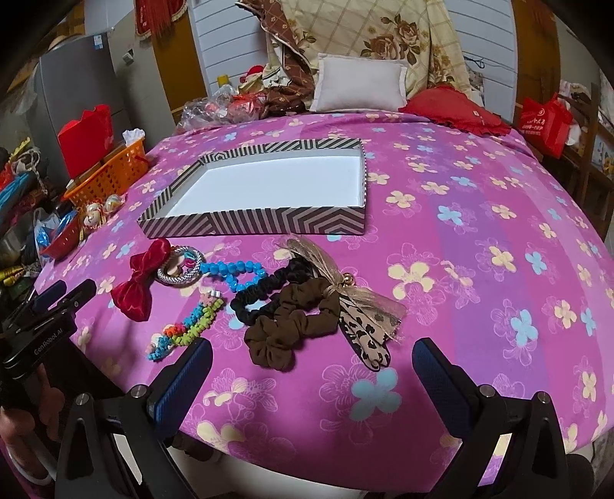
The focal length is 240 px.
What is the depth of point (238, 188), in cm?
36.0
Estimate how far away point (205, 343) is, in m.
0.099
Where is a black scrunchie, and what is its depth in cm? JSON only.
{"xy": [297, 272], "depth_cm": 20.8}
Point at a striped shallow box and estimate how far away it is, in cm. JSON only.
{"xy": [307, 219], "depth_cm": 24.1}
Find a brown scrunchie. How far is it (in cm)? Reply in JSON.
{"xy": [271, 340], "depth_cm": 16.5}
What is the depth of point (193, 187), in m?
0.400
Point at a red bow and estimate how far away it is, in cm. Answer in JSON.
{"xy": [131, 297], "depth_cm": 21.6}
